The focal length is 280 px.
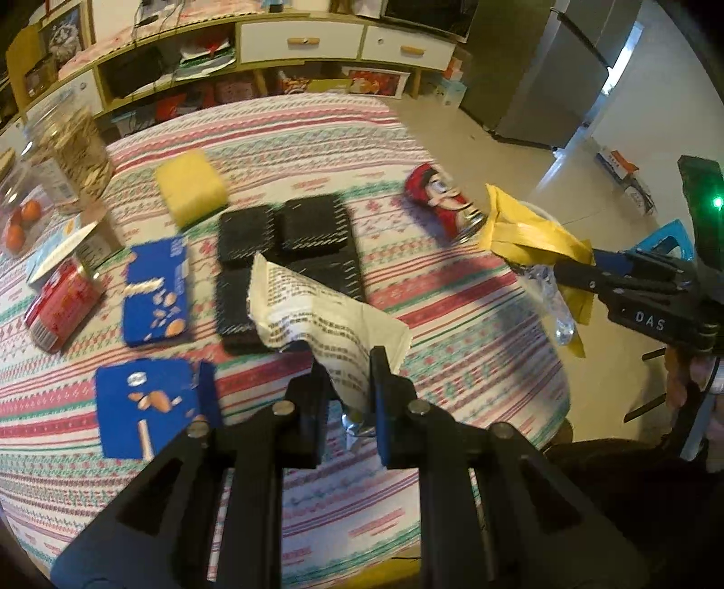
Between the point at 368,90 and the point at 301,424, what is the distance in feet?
4.460

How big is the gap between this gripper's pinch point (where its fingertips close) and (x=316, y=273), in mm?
65

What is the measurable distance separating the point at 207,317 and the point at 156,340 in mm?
47

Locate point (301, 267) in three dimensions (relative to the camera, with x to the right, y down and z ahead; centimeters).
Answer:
(-3.1, -1.1, 17.6)

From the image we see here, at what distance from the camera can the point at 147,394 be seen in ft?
0.456

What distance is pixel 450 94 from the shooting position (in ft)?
3.724

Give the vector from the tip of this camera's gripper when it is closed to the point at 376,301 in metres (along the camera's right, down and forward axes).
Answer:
(0.022, -0.022, 0.096)

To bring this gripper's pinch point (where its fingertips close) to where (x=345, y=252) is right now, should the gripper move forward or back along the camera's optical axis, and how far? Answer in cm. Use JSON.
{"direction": "forward", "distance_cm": 5.8}

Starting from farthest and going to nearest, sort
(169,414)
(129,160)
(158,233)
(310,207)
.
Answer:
(129,160) → (158,233) → (310,207) → (169,414)

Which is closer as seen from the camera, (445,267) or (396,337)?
(396,337)

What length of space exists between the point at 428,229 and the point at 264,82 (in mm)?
1028

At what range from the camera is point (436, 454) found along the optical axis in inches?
2.15

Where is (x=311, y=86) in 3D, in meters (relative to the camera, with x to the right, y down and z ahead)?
(-0.148, -0.750, 0.854)

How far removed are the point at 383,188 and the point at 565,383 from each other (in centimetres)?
29.6

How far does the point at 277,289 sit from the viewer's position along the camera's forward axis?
0.118 metres

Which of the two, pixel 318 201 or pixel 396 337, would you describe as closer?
pixel 396 337

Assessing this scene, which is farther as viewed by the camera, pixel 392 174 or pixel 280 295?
pixel 392 174

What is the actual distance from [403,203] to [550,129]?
160.3cm

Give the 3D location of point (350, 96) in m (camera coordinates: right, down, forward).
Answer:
(0.001, -0.332, 0.412)

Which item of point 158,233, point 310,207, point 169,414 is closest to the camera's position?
point 169,414

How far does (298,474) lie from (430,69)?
147.4 cm

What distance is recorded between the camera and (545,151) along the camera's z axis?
1.283 metres

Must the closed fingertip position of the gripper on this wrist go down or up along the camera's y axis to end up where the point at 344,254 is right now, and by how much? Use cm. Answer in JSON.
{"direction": "up", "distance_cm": 5.5}

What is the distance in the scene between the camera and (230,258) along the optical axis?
0.581 feet

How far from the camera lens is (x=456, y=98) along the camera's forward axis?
116.1 centimetres

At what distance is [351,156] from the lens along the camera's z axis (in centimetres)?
31.6

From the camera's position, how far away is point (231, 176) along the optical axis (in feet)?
0.883
